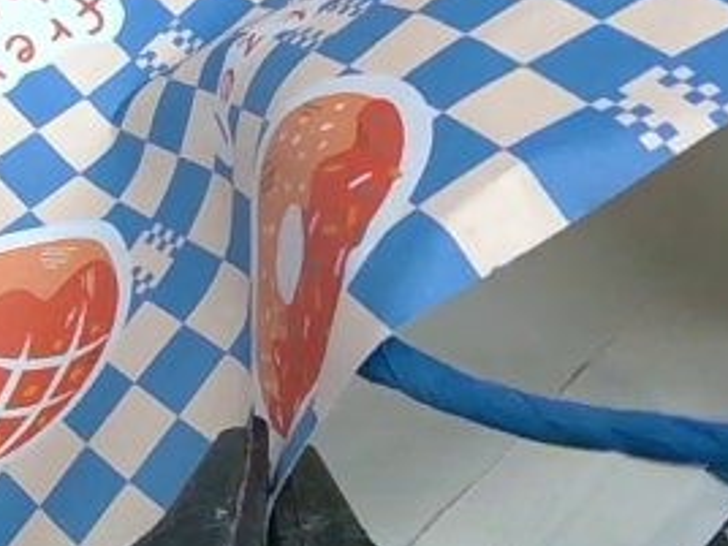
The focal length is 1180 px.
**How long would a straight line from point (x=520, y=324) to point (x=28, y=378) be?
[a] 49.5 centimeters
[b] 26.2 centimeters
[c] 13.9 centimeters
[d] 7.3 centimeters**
[c]

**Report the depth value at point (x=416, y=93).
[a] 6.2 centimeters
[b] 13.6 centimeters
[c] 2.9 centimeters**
[b]

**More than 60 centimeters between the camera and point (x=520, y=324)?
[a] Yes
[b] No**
[b]

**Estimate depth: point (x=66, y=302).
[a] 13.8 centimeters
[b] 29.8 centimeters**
[b]

